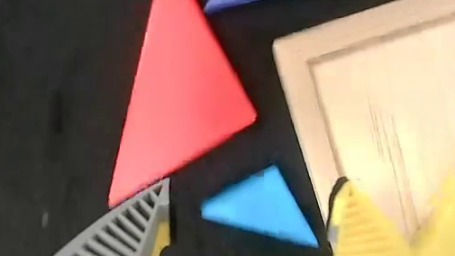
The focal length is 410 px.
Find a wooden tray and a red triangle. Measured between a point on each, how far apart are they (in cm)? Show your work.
Wooden tray: at (389, 83), depth: about 14.6 cm
Red triangle: at (189, 104), depth: about 14.4 cm
Gap across the image: about 7.1 cm
Depth gap = 14.6 - 14.4 = 0.2 cm
Straight-line distance = sqrt(gap across the image^2 + depth gap^2) = sqrt(7.1^2 + 0.2^2) = 7.1 cm
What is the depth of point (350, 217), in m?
0.106
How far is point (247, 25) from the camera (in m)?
0.150
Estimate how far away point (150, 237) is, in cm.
10.3
